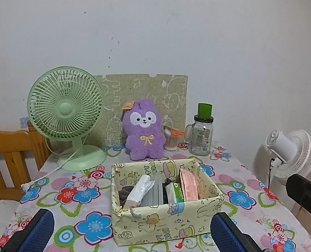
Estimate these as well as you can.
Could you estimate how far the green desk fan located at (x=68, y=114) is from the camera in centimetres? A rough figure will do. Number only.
46

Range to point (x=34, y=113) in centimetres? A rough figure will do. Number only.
44

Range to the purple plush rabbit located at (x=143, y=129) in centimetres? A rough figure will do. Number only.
64

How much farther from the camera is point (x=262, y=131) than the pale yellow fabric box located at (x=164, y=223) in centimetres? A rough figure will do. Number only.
61

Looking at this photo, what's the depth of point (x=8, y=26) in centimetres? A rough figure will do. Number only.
51

